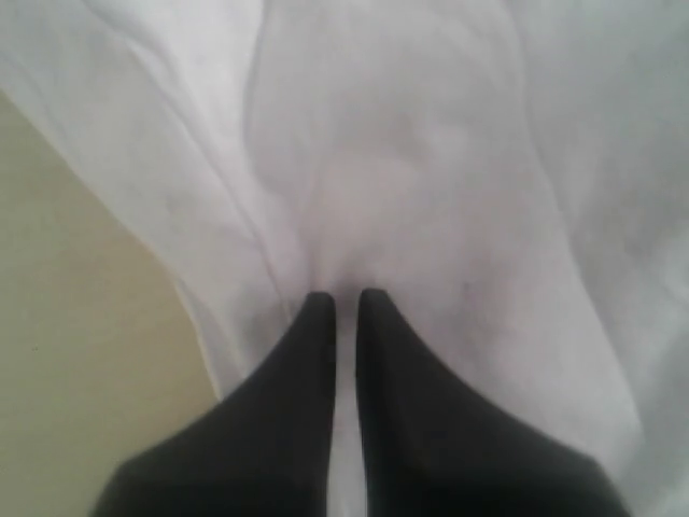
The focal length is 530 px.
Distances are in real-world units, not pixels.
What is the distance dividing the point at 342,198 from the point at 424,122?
3.2 centimetres

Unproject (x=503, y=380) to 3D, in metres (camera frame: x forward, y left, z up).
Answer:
(0.162, -0.049, -0.044)

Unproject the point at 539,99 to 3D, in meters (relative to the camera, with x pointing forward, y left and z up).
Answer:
(0.146, -0.054, 0.037)

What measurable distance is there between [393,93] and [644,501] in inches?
5.71

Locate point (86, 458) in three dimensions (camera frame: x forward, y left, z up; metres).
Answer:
(0.200, 0.095, -0.083)

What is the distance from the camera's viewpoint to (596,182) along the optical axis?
151 mm

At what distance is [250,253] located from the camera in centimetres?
15.9

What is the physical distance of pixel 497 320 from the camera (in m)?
0.160

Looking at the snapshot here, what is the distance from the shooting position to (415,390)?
0.080 m

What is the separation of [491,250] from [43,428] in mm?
173

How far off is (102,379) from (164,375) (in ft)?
0.074

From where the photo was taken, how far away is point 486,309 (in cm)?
15.9

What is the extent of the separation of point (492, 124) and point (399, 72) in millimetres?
30

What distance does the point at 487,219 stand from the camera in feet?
0.507

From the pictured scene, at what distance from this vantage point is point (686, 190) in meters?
0.145

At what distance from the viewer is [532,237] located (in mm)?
155

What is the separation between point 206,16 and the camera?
0.145 m

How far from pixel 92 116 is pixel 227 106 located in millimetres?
40
